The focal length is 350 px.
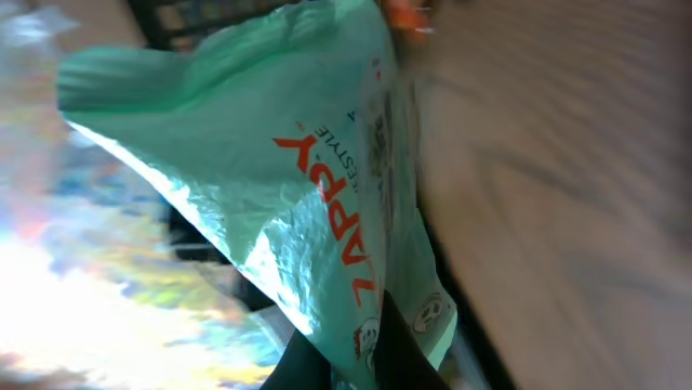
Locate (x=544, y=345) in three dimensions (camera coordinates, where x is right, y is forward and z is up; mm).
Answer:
(116, 201, -87)

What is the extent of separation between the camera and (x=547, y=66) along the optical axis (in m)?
0.14

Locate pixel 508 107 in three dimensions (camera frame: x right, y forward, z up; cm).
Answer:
(8.5, 17.9, 4.4)

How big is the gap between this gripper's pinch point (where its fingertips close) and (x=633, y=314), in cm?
11.5

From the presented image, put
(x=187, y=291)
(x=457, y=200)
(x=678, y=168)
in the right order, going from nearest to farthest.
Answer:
(x=678, y=168) < (x=457, y=200) < (x=187, y=291)

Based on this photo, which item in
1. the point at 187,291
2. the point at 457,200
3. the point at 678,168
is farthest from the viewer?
the point at 187,291

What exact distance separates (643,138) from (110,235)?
42.96 inches

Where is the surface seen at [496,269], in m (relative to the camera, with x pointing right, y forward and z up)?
(0.107, 0.242, -0.052)

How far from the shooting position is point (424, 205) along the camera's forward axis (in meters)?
0.40

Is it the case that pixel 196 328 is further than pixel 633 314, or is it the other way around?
pixel 196 328

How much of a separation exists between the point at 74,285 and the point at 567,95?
126.7 cm

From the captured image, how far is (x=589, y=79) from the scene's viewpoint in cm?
12.3

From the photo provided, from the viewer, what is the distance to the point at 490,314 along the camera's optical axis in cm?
27.4

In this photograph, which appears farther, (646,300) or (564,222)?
(564,222)

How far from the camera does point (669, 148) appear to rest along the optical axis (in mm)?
101

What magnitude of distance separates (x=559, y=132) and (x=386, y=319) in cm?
11.9

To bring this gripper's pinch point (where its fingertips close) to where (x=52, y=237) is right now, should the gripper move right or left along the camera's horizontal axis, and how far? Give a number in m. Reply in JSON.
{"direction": "left", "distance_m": 0.779}

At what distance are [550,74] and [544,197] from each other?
58 millimetres

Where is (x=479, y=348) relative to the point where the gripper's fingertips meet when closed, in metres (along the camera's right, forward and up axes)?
(0.121, 0.215, -0.102)

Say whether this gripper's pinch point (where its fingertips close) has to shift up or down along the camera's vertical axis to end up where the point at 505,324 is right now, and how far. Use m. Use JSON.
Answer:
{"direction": "down", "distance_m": 0.059}

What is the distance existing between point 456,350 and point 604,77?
0.941ft

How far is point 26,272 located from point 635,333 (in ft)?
4.37

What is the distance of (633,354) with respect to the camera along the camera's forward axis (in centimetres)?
13.5

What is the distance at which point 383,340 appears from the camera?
69 mm

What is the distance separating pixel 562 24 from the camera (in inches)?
5.06

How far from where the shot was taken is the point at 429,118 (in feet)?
1.00

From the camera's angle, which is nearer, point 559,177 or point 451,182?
point 559,177
